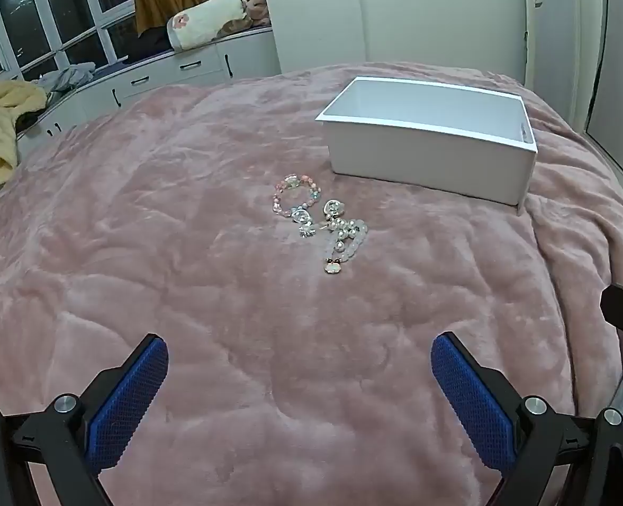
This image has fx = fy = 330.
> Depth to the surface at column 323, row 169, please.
Estimated at 0.489m.
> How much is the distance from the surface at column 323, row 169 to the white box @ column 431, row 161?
approx 0.169m
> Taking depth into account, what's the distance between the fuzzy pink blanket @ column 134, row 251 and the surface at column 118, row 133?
About 0.400m.
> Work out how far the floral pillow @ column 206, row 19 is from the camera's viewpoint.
It's about 1.300m away.
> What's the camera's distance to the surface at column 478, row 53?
Roughly 1.193m from the viewpoint.
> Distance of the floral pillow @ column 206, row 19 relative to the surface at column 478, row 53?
Around 1.379m.
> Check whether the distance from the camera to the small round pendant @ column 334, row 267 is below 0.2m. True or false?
false
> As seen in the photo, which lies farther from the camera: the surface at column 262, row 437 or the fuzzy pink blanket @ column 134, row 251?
The fuzzy pink blanket @ column 134, row 251 is the more distant one.
